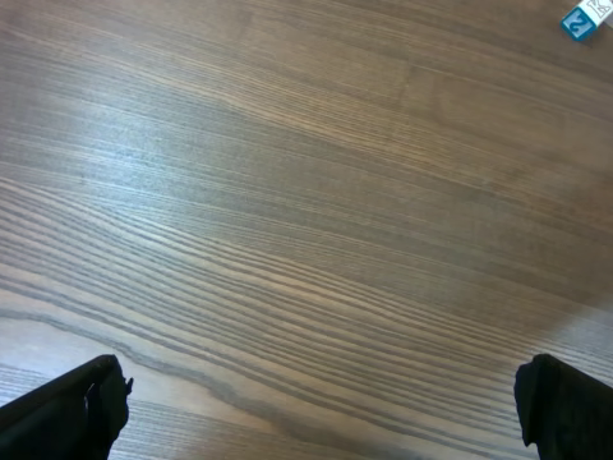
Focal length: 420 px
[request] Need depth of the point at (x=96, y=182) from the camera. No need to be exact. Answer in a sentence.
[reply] The point at (x=96, y=182) sits about 384 mm away.
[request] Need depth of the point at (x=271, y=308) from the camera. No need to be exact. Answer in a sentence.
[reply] The point at (x=271, y=308) sits about 379 mm away.
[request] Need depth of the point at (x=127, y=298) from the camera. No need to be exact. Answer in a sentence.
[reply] The point at (x=127, y=298) sits about 375 mm away.
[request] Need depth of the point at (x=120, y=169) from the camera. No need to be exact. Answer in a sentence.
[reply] The point at (x=120, y=169) sits about 386 mm away.
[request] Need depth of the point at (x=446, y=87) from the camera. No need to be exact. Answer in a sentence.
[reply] The point at (x=446, y=87) sits about 411 mm away.
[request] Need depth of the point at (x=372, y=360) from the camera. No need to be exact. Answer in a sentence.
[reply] The point at (x=372, y=360) sits about 378 mm away.
